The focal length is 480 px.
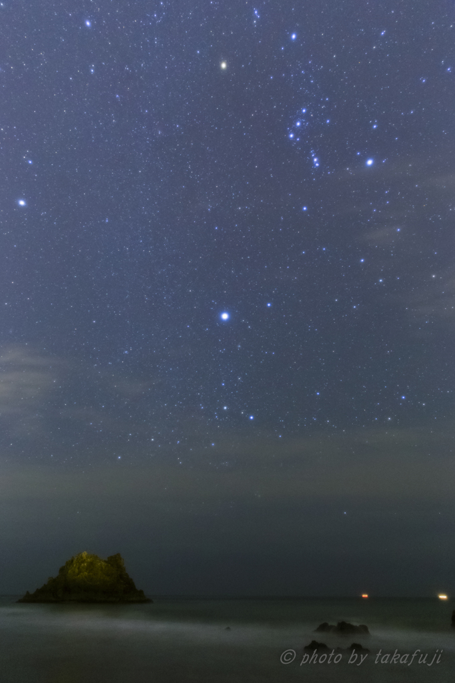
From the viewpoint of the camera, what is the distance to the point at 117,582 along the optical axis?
225 feet

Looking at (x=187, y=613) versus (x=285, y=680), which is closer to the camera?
(x=285, y=680)

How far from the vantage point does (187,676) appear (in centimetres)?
2173

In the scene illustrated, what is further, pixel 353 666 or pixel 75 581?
pixel 75 581

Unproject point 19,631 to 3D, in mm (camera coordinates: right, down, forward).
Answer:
(-17229, 24088, 39938)

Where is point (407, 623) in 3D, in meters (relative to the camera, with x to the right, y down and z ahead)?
(20.91, 32.74, 55.81)

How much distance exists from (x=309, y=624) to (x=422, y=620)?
65.2ft

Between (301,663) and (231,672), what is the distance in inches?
170

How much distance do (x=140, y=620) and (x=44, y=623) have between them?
441 inches

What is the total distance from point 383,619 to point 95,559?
40027 millimetres

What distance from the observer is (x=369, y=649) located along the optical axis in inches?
1195

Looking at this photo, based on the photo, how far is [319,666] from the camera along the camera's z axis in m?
23.0

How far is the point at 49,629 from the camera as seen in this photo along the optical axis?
4075 cm

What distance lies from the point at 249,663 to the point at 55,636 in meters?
18.6

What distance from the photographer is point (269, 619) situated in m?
61.6

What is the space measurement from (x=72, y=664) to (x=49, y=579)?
55.6m

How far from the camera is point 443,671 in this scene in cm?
2477

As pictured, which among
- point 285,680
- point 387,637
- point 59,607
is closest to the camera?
point 285,680

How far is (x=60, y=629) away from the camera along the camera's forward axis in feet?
134

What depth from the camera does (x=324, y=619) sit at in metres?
62.2

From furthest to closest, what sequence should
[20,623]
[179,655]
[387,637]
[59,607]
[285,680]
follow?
[59,607] > [20,623] > [387,637] > [179,655] > [285,680]

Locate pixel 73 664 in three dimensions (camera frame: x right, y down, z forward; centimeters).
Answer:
(-778, 1628, 2427)

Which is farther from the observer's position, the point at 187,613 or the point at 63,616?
the point at 187,613
